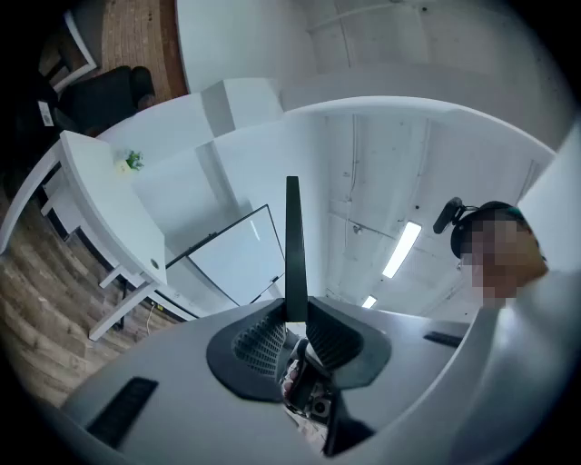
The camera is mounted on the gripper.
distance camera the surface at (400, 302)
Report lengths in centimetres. 264.1
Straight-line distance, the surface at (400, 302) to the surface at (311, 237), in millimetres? 2848
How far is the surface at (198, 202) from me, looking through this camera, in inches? 44.1
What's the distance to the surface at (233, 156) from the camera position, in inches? 42.1
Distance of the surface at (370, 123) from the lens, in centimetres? 138.5
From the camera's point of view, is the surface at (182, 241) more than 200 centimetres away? no
